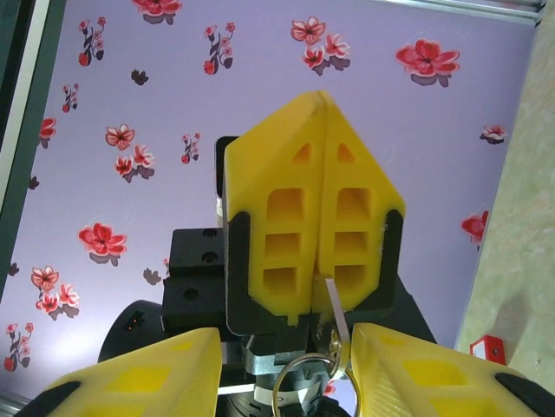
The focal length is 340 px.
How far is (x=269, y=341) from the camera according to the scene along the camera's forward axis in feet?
0.34

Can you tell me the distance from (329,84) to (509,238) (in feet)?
1.37

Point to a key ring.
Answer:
[299, 389]

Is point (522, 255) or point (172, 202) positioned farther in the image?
point (172, 202)

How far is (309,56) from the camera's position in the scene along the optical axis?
678 mm

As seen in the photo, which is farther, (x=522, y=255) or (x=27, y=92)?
(x=27, y=92)

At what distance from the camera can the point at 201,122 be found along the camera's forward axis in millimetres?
706

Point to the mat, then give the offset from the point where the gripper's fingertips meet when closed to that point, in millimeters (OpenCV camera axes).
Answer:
(373, 139), offset (181, -173, 568)

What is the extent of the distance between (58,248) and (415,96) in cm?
82.4

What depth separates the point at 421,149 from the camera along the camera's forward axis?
25.53 inches

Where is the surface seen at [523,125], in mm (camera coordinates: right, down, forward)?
(369, -127, 507)

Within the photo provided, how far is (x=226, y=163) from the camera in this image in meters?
0.10

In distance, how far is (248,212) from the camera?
0.09 m

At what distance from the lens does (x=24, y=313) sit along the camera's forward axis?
76.3 centimetres

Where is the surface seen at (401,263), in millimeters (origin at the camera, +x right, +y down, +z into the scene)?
(236, 105, 651)

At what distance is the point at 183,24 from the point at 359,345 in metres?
0.79

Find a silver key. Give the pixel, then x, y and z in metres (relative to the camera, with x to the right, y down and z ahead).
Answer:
(336, 306), at (0.015, 0.025, 0.089)

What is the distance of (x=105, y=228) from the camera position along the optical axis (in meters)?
0.73

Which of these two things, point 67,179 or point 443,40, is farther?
point 67,179

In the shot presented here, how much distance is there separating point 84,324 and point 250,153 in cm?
81.7
